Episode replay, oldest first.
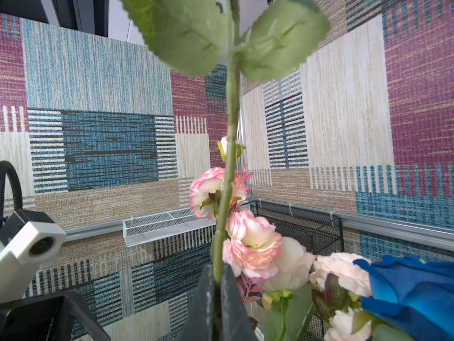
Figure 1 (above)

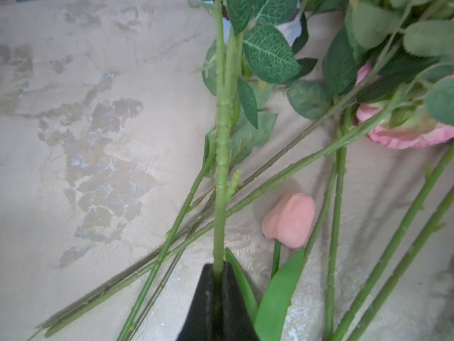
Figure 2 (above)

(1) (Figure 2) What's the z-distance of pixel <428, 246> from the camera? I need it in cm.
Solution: approximately 16.3 centimetres
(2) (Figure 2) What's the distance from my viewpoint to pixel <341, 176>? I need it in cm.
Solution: approximately 17.1 centimetres
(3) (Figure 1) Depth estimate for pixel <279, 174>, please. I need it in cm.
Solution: approximately 70.1 centimetres
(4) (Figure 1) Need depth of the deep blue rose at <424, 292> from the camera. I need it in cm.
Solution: approximately 12.1 centimetres
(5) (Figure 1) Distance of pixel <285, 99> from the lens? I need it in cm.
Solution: approximately 63.8 centimetres
